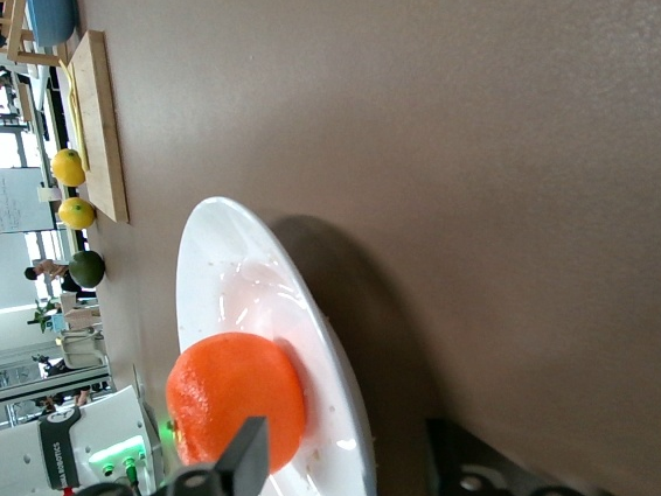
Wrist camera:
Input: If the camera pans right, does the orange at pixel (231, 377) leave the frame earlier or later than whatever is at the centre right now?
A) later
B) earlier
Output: B
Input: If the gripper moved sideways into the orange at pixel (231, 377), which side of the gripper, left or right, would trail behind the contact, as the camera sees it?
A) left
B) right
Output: B
